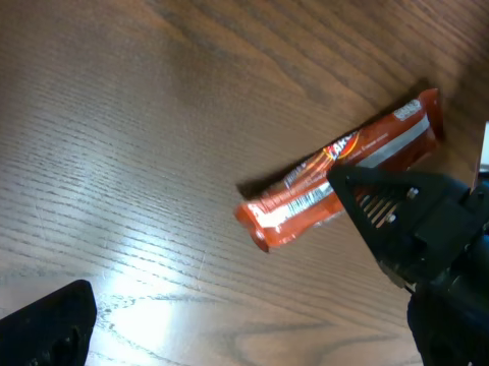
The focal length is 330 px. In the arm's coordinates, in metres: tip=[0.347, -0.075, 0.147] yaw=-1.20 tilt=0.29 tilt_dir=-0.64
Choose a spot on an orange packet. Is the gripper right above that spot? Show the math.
Orange packet: pixel (386, 145)
Where the gripper would land: (195, 167)
Gap right in the image ≈ 0.140 m
Gap up in the image ≈ 0.015 m
Image right, in the arm's axes = (cos(yaw), sin(yaw)) = (cos(-1.20), sin(-1.20)) = (0.362, -0.932)
Image up, in the arm's axes = (-sin(yaw), cos(yaw)) = (0.932, 0.362)
Move = gap right × image right + gap up × image up = 0.140 × (0.362, -0.932) + 0.015 × (0.932, 0.362) = (0.065, -0.125) m
Target = tip + move = (0.347, -0.075) + (0.065, -0.125) = (0.412, -0.200) m
Distance to move = √(0.065² + (-0.125)²) = 0.141 m
Lined up (within 0.02 m)? 0.141 ≥ 0.02, so no
